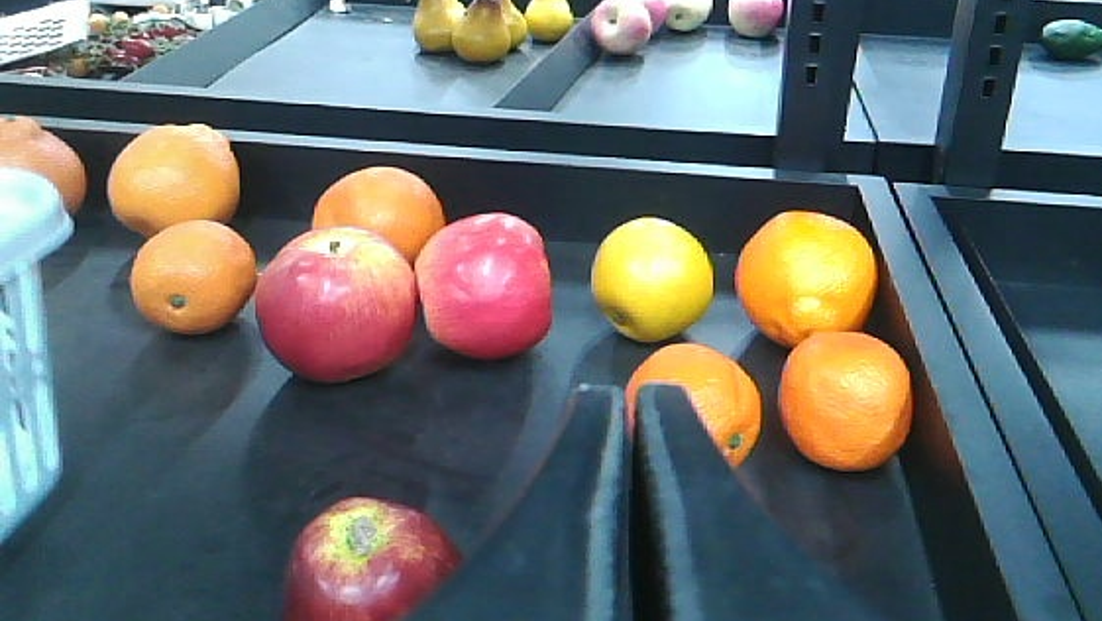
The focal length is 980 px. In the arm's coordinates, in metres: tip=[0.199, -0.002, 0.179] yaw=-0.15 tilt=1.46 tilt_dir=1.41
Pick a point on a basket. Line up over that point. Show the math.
Basket: at (36, 226)
Spot straight below the gripper: below the picture
Gap right in the picture ~ -0.249 m
Gap up in the picture ~ 0.294 m
Picture right, in the arm's axes = (cos(yaw), sin(yaw)) = (cos(-0.15), sin(-0.15)) = (0.989, -0.149)
Picture up, in the arm's axes = (-sin(yaw), cos(yaw)) = (0.149, 0.989)
Move = gap right * picture right + gap up * picture up = -0.249 * (0.989, -0.149) + 0.294 * (0.149, 0.989) = (-0.202, 0.328) m
Goal = tip + move = (0.199, -0.002) + (-0.202, 0.328) = (-0.003, 0.326) m
Distance to move = sqrt((-0.202)**2 + 0.328**2) = 0.385 m
Lined up before the move (within 0.02 m)? 0.385 >= 0.02, so no
